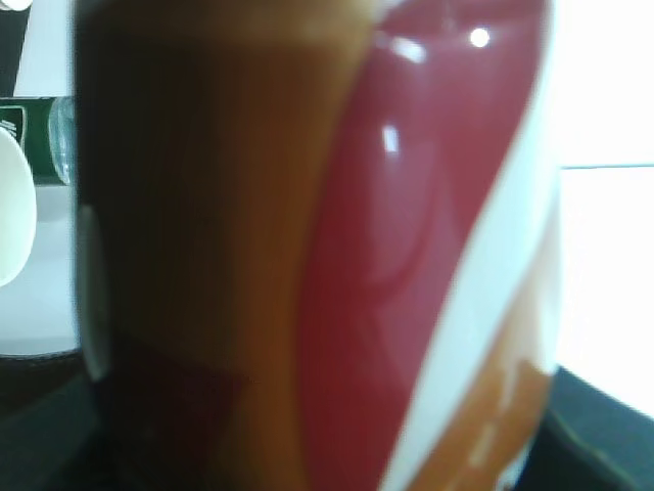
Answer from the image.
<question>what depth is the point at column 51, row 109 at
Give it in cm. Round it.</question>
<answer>39 centimeters</answer>
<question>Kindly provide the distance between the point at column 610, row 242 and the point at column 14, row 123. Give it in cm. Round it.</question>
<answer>54 centimeters</answer>
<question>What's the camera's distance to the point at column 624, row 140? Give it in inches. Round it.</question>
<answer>20 inches</answer>
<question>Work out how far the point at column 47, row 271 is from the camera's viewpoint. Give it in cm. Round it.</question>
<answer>41 centimeters</answer>
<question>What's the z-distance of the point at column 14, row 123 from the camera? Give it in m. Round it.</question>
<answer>0.39 meters</answer>
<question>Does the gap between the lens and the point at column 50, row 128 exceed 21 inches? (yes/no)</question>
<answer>No</answer>
